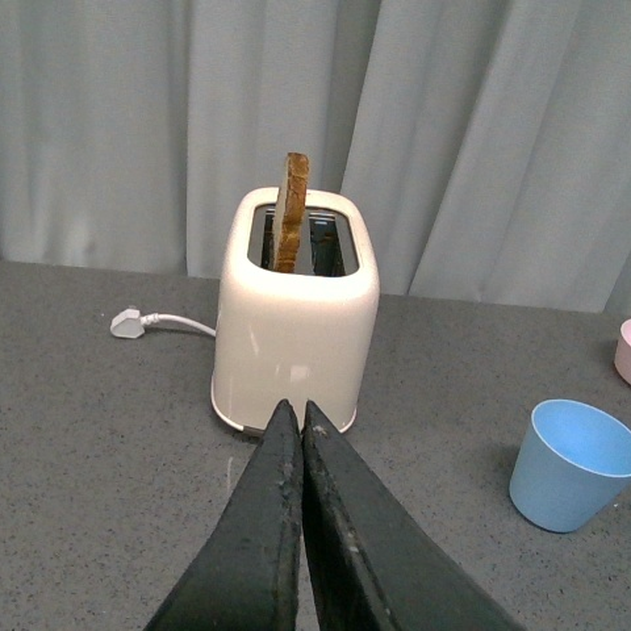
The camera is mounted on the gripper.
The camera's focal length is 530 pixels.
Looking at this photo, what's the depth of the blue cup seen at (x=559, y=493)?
0.386 meters
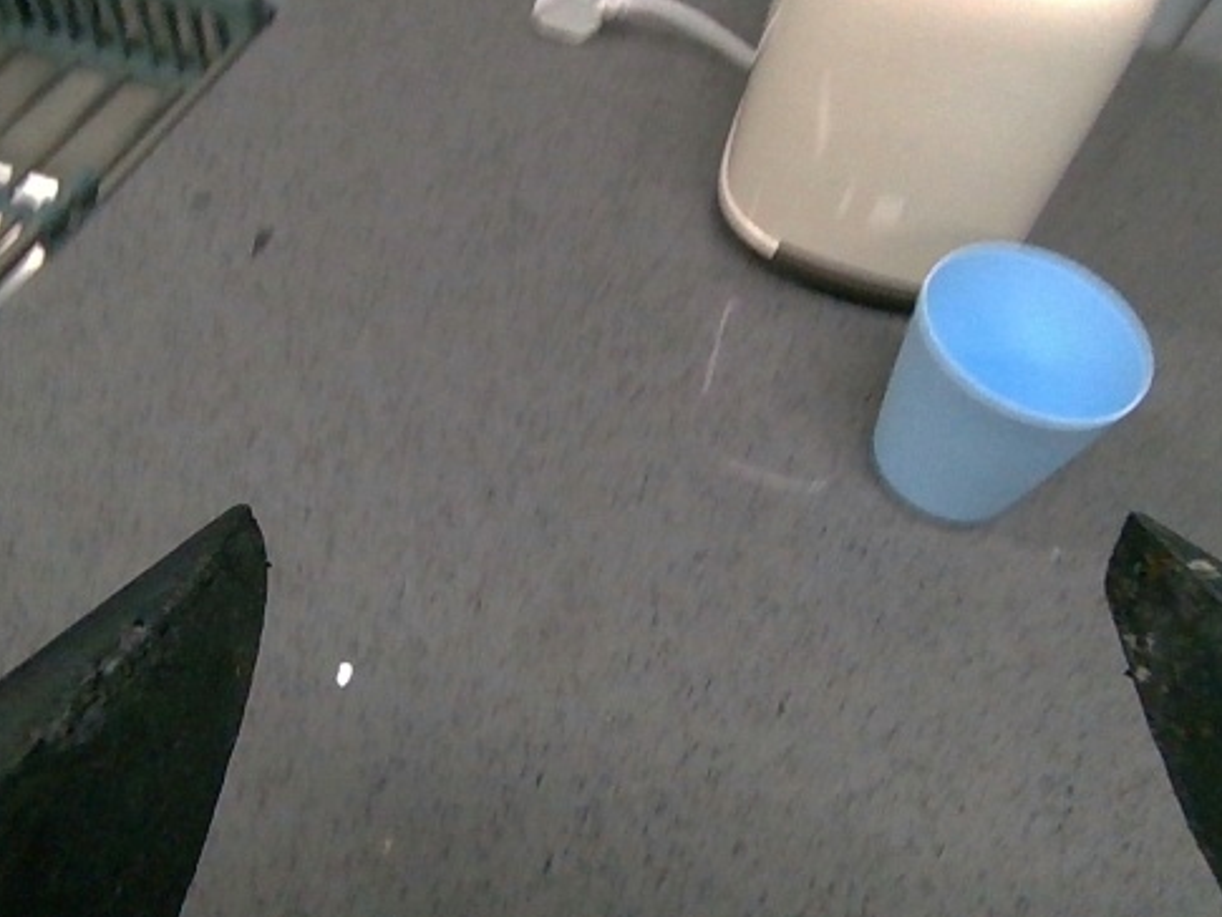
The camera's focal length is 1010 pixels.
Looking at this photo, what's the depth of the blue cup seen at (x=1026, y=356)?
0.378 meters
